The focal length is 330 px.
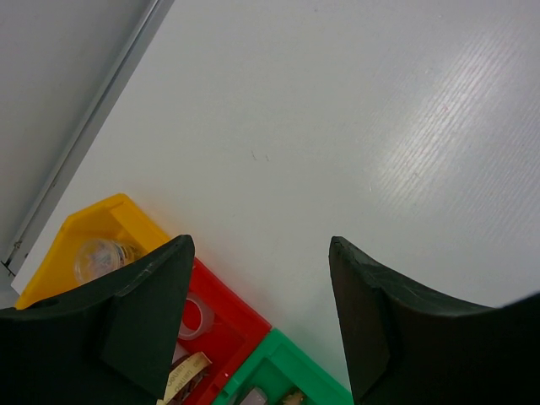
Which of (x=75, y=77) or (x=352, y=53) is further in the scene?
(x=75, y=77)

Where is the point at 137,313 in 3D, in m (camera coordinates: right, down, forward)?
(-0.038, 0.030, 0.092)

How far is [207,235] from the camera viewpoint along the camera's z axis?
389 millimetres

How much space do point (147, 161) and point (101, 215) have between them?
0.09m

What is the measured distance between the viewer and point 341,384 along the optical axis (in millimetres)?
333

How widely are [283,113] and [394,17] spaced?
15.2 centimetres

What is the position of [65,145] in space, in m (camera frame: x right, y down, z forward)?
(-0.310, -0.092, 0.489)

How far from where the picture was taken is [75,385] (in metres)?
0.07

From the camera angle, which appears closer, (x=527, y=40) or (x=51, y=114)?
(x=527, y=40)

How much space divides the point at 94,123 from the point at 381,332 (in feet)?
1.65

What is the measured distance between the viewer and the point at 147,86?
429 millimetres

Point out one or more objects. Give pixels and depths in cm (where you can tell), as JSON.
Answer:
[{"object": "red bin", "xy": [240, 319], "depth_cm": 32.5}, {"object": "green bin", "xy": [295, 375], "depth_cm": 30.5}, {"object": "yellow bin", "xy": [93, 226], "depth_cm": 37.6}, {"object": "tiny clear pot", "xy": [96, 257]}, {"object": "clear tape ring", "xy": [191, 316]}]

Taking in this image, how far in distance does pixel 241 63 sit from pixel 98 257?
0.28 metres

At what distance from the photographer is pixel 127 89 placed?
17.28 inches

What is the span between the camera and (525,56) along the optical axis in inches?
12.01

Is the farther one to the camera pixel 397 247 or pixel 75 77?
pixel 75 77

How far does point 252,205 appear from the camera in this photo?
37.5cm

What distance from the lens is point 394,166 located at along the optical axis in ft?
1.09
